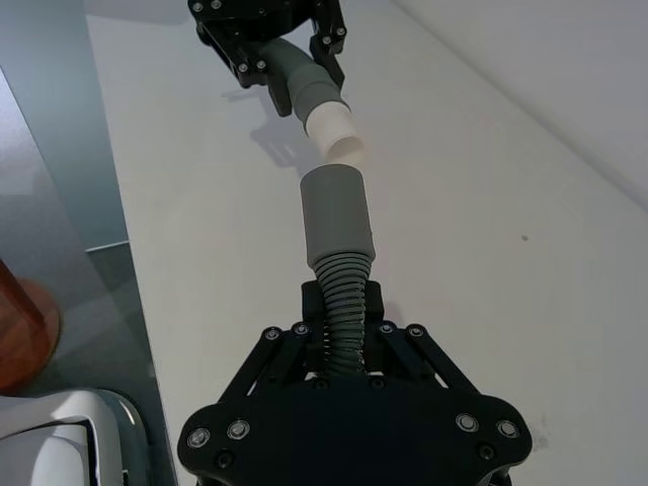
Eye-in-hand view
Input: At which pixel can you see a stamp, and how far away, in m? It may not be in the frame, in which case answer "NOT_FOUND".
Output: NOT_FOUND
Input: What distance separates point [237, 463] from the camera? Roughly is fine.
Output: The depth is 0.10 metres.
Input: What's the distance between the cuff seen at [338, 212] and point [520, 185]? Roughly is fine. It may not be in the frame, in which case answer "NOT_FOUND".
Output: It's about 0.29 metres.
